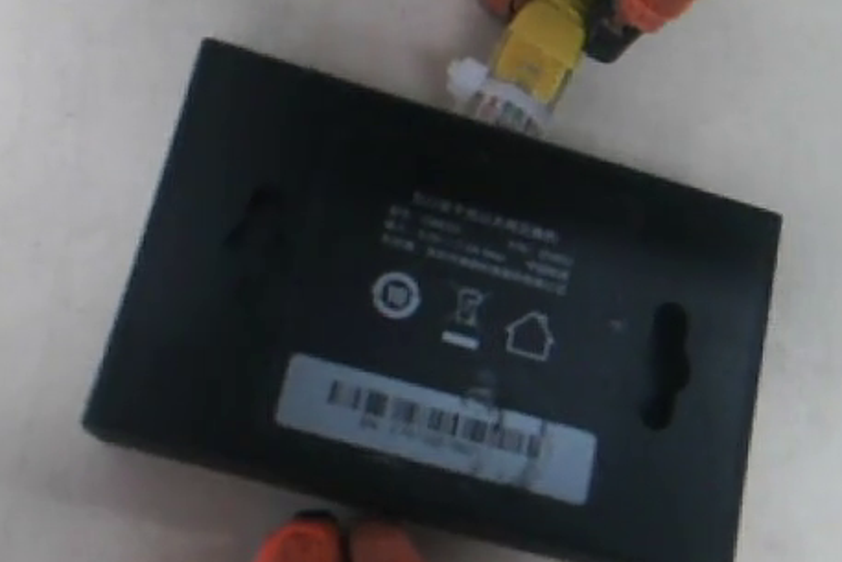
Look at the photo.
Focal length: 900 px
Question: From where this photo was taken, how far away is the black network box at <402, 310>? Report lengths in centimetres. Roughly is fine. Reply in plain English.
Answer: The black network box at <402, 310> appears at a camera distance of 12 centimetres.

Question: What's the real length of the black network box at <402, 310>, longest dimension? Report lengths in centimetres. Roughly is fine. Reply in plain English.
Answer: The longest side of the black network box at <402, 310> is approximately 8 centimetres.

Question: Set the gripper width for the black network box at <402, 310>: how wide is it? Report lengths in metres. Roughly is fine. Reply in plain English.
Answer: The black network box at <402, 310> is approximately 0.05 metres in width.

